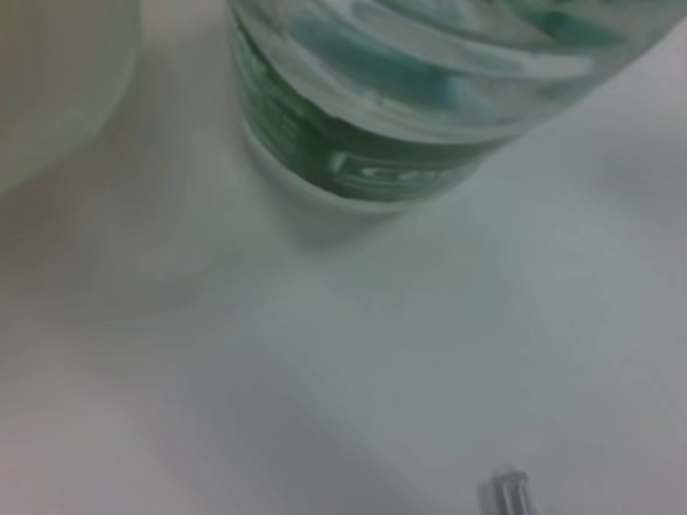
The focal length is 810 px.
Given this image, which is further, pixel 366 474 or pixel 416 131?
pixel 366 474

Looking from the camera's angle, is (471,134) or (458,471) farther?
(458,471)

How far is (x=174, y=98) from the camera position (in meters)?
0.19

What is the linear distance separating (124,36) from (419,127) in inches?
4.24

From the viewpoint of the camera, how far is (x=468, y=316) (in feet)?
0.63

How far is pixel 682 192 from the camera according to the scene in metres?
0.20

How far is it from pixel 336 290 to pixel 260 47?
8.9 centimetres

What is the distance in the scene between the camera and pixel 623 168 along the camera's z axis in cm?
19.7

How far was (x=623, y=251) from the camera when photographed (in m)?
0.20

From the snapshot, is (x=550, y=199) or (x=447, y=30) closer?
(x=447, y=30)

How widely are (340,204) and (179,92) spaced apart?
51mm

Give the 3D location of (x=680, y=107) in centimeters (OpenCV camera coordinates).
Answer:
(8.2, -3.7, 20.0)

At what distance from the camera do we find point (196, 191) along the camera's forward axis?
7.38 inches

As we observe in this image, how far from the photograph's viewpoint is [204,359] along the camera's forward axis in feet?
0.61

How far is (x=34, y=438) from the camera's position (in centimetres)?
18.0

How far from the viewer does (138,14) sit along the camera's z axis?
189 millimetres

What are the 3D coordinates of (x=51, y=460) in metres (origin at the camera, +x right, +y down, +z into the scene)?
(-0.064, 0.045, 0.180)

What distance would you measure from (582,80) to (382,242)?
106 mm

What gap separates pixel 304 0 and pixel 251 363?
11.4cm

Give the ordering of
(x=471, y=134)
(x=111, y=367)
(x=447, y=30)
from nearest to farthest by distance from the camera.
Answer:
(x=447, y=30) < (x=471, y=134) < (x=111, y=367)

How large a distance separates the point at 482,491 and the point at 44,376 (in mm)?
102

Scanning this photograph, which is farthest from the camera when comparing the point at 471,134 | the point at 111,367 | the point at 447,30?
the point at 111,367

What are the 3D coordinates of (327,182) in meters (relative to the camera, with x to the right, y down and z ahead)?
(-0.003, -0.014, 0.152)
